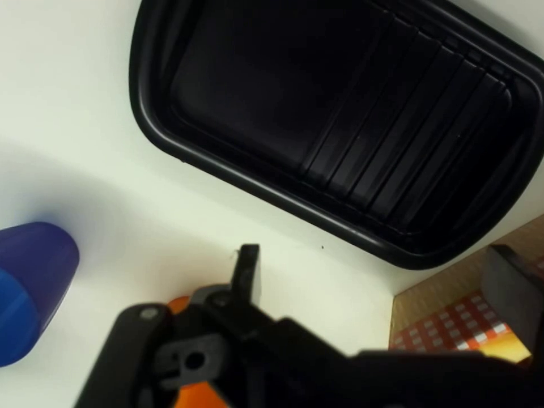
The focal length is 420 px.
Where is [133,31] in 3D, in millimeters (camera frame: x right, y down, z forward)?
(-79, -99, 243)

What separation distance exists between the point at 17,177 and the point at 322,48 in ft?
0.748

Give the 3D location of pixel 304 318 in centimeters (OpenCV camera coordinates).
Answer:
(2.6, 9.1, 32.8)

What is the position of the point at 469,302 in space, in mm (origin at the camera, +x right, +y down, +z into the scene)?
(120, 60, 247)

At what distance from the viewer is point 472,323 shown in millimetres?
228

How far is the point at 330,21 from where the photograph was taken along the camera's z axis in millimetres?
257

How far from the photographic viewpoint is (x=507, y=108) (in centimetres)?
26.5

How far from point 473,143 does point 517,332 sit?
17.4 cm

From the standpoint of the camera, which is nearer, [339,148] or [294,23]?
[294,23]

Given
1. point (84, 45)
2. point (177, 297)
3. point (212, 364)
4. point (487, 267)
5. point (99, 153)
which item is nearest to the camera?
point (212, 364)

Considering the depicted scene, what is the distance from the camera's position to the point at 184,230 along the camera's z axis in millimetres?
308

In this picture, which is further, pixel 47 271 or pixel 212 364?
pixel 47 271

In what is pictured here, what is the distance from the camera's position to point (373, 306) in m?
0.323

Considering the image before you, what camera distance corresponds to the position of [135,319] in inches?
4.20

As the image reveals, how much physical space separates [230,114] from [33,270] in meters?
0.153

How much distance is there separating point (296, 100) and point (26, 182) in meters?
0.198

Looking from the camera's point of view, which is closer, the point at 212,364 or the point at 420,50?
the point at 212,364

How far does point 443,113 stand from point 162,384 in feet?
0.790

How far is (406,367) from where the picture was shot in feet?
0.297

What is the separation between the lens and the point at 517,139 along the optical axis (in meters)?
0.255

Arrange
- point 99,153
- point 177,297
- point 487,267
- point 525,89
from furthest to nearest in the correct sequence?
1. point 177,297
2. point 99,153
3. point 525,89
4. point 487,267

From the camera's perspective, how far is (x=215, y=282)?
0.321m
